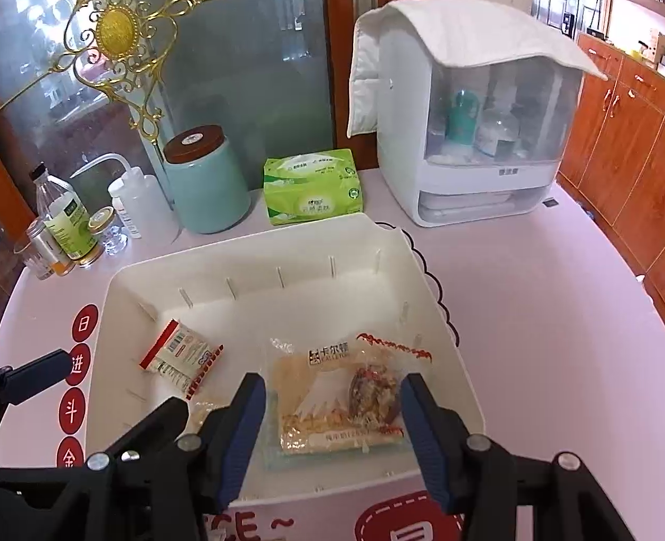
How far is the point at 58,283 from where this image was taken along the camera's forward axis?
1.362 feet

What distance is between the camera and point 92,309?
1.227 ft

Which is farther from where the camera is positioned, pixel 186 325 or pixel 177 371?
pixel 186 325

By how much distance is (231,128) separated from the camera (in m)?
0.46

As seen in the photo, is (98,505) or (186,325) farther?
(186,325)

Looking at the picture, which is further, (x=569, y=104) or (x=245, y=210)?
(x=245, y=210)

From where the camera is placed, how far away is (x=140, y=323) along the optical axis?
0.32 m

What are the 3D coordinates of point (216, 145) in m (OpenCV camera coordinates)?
(-0.146, -0.161, 0.371)

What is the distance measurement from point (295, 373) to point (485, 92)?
355mm

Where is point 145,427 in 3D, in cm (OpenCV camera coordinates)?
(-7.2, 5.8, 9.8)

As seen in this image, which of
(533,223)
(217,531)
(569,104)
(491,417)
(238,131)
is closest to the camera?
(217,531)

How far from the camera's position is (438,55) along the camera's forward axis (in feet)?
0.73

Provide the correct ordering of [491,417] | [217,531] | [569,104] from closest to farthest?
[217,531]
[491,417]
[569,104]

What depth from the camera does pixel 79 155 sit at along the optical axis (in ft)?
1.27

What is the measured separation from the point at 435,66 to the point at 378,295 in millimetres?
250

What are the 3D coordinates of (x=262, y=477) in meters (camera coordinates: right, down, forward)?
(-0.062, 0.180, 0.236)

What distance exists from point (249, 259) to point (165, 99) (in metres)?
0.30

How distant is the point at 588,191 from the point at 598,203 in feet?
0.32

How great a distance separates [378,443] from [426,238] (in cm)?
27.0

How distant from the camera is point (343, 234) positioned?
0.33 metres

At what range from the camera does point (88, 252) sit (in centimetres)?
42.1

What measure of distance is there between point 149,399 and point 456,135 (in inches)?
17.42

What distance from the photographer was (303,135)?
1.646 feet
